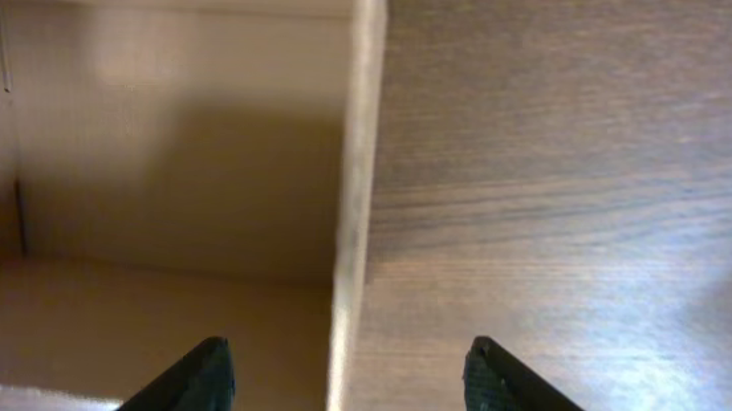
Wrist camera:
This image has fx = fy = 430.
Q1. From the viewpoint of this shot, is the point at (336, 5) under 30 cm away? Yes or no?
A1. Yes

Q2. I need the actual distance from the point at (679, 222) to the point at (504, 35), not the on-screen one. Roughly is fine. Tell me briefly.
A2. 12 cm

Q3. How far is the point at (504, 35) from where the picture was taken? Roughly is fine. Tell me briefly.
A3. Its depth is about 19 cm.

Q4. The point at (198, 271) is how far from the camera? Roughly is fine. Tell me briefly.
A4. It's roughly 23 cm from the lens.

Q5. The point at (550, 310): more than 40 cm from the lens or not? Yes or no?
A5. No

